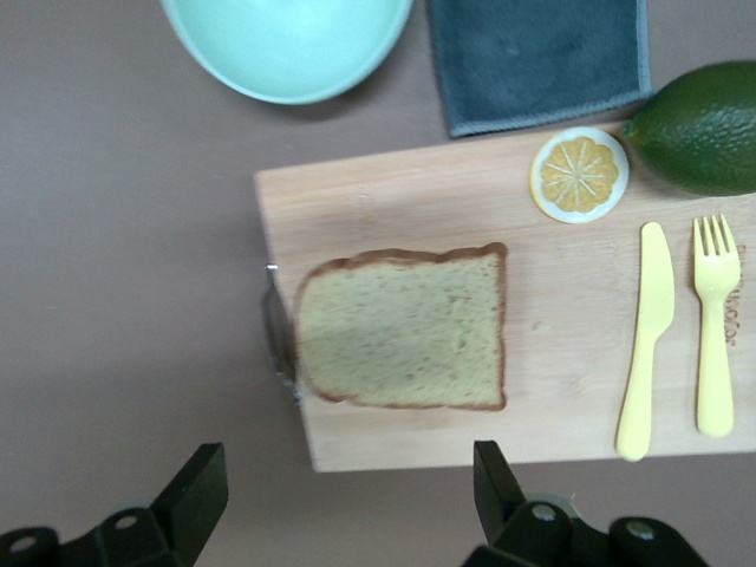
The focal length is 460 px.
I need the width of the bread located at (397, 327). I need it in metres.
Around 0.141 m across.
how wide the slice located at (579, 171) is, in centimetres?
It measures about 5.8 cm.
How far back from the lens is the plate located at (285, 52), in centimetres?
About 27.8 cm.
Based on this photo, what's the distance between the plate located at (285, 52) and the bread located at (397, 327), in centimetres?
Roughly 18.8 cm in a straight line.
